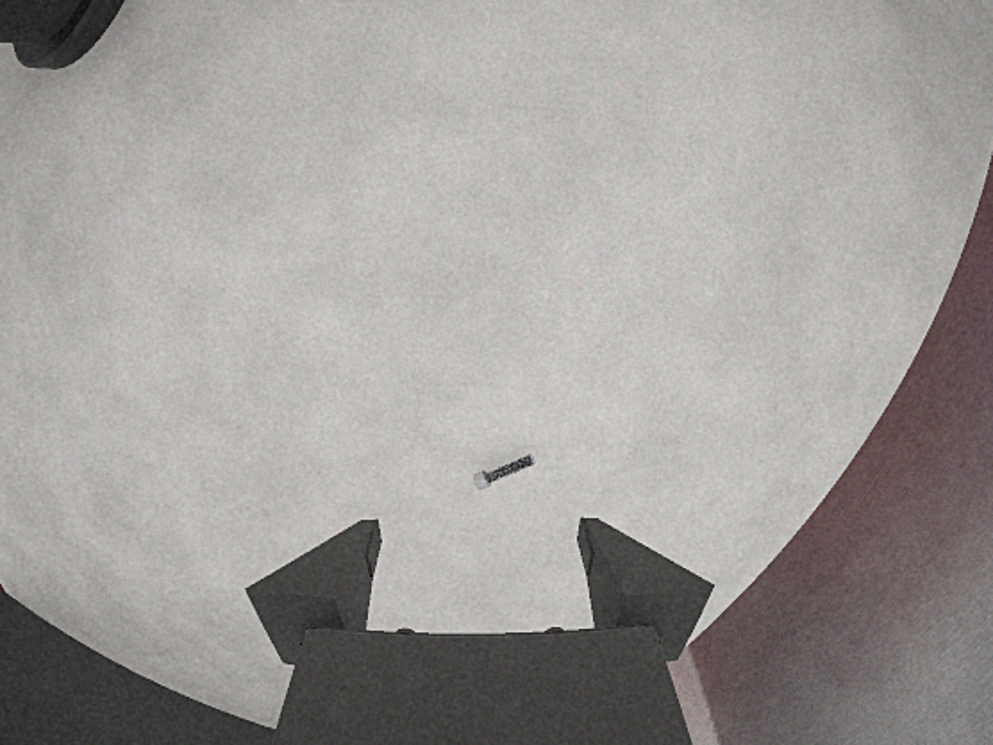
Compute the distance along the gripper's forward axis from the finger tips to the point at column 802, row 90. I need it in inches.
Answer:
The point at column 802, row 90: 2.8 inches.
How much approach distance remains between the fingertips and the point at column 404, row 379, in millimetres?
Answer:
Around 81 millimetres forward.
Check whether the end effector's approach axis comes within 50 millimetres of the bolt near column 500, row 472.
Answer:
yes
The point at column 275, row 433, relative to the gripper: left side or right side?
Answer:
Left, that's it.
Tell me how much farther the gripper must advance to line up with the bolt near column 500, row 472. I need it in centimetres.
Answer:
It's 7.7 centimetres.
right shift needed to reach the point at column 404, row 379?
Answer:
no
